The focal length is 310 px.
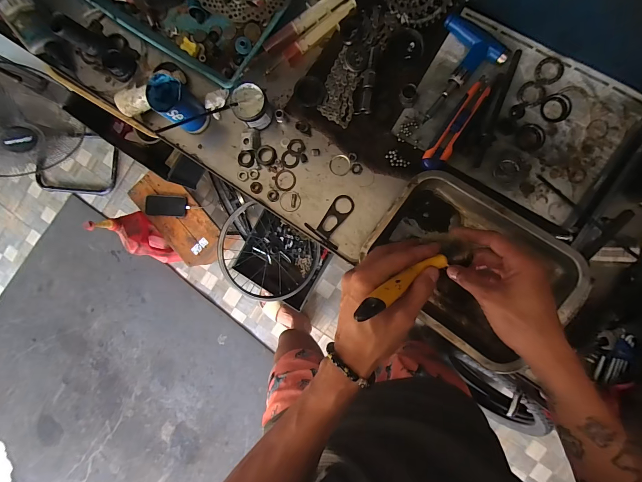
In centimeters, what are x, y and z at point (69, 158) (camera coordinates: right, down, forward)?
(-124.7, -40.8, 152.4)

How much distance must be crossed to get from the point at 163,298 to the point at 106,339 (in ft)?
1.170

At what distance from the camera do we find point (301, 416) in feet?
1.001

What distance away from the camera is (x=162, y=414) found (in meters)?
1.432

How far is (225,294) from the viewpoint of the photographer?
1.463m

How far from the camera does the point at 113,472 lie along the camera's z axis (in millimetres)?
1413

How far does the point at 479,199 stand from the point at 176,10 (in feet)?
1.897

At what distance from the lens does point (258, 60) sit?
509 millimetres

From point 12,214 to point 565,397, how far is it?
226.4cm

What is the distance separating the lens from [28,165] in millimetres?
1535

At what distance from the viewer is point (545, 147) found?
0.453 m

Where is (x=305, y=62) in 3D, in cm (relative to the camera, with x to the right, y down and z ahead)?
(-2.6, -28.9, 49.9)

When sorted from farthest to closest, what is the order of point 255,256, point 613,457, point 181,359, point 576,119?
point 181,359 → point 255,256 → point 576,119 → point 613,457

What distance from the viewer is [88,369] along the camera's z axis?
1497mm

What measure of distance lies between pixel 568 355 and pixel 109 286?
5.814 feet

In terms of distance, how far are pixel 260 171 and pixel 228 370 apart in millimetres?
1225

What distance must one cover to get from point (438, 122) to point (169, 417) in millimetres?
1647

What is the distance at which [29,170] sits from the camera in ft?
5.059

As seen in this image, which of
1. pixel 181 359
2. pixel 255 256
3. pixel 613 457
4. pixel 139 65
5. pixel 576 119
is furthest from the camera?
pixel 181 359

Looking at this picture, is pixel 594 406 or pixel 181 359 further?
pixel 181 359

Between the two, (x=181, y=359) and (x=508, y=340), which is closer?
(x=508, y=340)

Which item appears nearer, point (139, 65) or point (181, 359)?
point (139, 65)

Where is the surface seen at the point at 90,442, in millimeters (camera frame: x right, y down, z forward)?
(-1097, 957, 1465)
